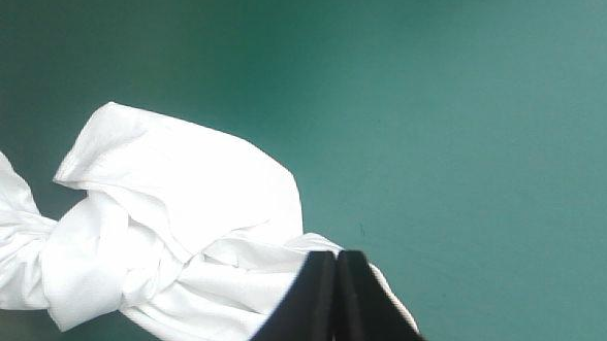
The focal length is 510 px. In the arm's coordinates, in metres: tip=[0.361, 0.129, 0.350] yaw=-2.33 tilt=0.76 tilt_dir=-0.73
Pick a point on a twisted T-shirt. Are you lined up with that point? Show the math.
Twisted T-shirt: at (166, 239)
Going straight down, the gripper lands at: (337, 339)
Error right in the image: about -0.130 m
Error up in the image: about 0.069 m
Image right, in the arm's axes = (cos(yaw), sin(yaw)) = (cos(-2.33), sin(-2.33)) = (-0.688, -0.725)
Image up, in the arm's axes = (-sin(yaw), cos(yaw)) = (0.725, -0.688)
Move = error right * image right + error up * image up = -0.130 * (-0.688, -0.725) + 0.069 * (0.725, -0.688) = (0.139, 0.047) m
New position = tip + move = (0.361, 0.129) + (0.139, 0.047) = (0.500, 0.176) m
Length of the move = sqrt(0.139^2 + 0.047^2) = 0.147 m
Lined up (within 0.02 m)? 0.147 >= 0.02, so no
